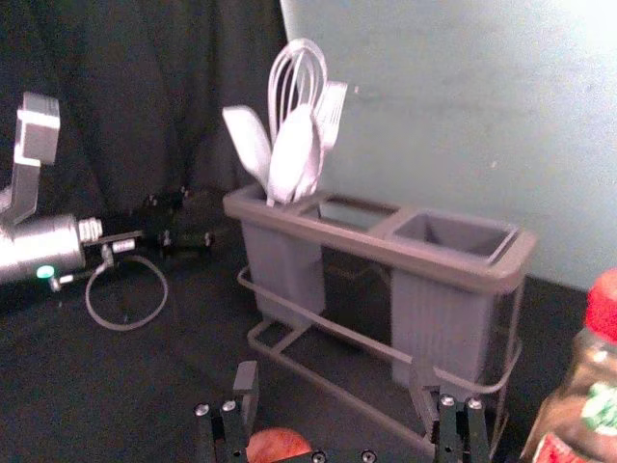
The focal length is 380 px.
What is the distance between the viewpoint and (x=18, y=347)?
44.0 cm

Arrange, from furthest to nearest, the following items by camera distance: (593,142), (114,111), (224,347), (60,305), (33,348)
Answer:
(114,111) → (593,142) → (60,305) → (33,348) → (224,347)

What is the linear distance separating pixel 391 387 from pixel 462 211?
56.7 cm

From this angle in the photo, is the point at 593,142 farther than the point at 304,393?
Yes

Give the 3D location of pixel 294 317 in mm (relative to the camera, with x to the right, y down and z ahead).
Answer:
(-12, 77, 344)

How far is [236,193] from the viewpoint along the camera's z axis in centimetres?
33.6

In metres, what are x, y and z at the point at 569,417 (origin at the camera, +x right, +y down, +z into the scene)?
(0.144, 0.102, 0.207)

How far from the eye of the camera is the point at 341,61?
0.866m

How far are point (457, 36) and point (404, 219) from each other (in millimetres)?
589

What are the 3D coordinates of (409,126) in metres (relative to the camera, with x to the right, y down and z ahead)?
(0.218, -0.227, 0.817)

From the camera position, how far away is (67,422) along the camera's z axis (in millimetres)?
340

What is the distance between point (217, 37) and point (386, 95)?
1.336 feet

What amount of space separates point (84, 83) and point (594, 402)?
34.09 inches

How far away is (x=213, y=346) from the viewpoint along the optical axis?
40.1 cm

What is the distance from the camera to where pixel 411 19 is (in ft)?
2.378

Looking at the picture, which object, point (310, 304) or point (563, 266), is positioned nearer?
point (310, 304)

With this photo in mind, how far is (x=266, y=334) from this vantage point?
413mm

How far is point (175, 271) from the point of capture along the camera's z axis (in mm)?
540

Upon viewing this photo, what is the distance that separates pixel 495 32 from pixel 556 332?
0.518 metres

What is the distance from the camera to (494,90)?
676 mm

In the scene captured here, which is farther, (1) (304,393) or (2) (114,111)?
(2) (114,111)

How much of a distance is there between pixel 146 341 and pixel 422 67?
688 millimetres

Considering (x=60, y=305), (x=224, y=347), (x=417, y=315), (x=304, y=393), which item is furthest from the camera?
(x=60, y=305)
